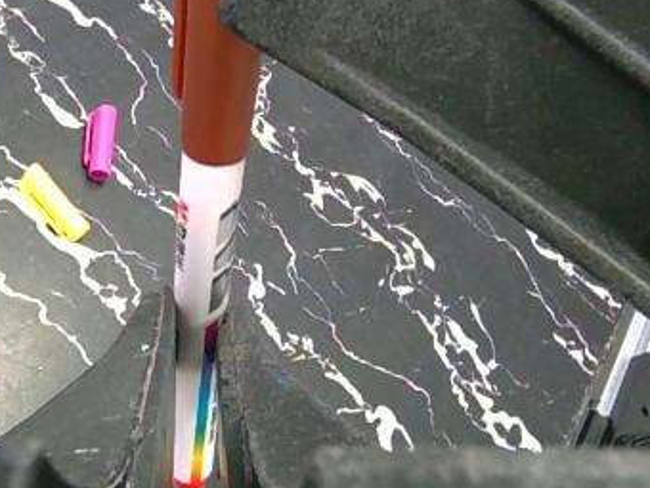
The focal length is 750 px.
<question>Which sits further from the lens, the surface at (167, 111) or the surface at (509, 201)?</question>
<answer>the surface at (167, 111)</answer>
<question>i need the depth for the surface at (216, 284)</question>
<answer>13.4 cm</answer>
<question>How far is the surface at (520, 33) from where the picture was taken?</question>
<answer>9.7 cm</answer>
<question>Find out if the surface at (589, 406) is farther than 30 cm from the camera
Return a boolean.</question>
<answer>true</answer>
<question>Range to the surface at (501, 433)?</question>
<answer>45.5 cm</answer>
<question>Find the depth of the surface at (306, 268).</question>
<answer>42.7 cm</answer>
